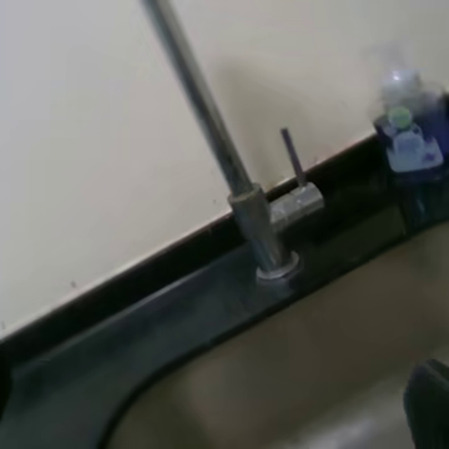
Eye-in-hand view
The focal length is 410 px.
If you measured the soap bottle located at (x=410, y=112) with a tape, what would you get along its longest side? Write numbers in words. five inches
